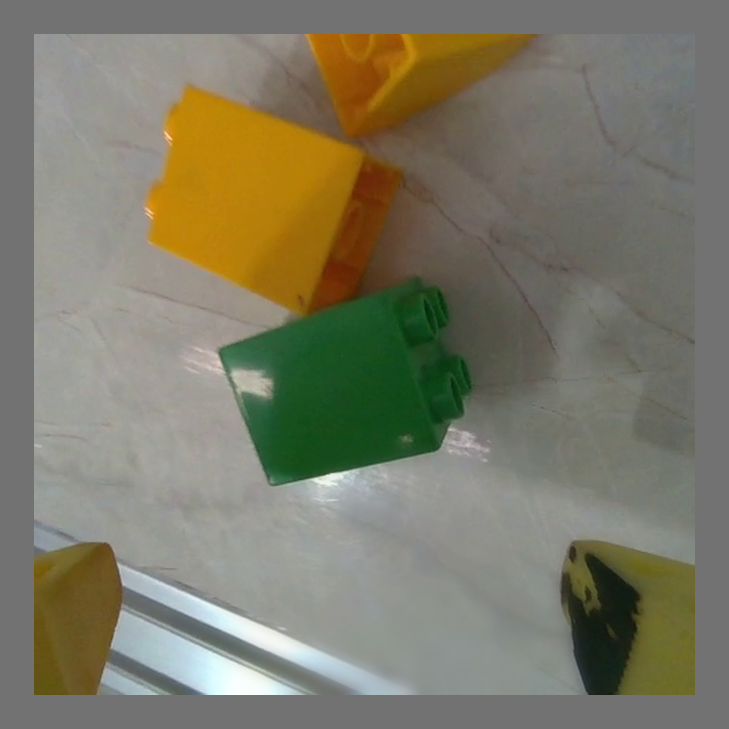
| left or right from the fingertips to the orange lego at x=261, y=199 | Left. |
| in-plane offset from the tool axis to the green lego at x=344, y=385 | 0.1 centimetres right and 2.4 centimetres up. |
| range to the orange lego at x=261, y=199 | 10.0 centimetres. |
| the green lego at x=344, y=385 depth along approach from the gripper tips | 2.3 centimetres. |
